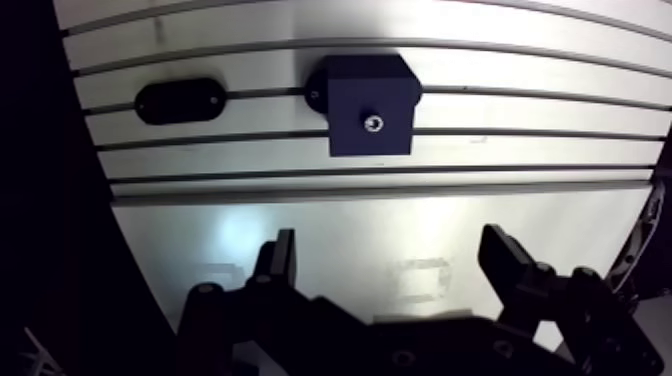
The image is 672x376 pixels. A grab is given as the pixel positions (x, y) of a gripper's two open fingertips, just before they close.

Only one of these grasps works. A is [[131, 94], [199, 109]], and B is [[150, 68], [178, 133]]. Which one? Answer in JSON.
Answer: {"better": "B", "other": "finger_hits_object"}

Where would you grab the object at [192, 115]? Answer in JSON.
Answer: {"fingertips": [[167, 72], [184, 129]]}

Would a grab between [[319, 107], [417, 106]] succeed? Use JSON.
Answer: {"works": true}

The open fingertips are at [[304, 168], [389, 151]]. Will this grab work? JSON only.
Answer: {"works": false, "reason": "slips"}

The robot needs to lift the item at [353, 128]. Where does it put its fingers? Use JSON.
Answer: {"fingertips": [[319, 109], [417, 107]]}

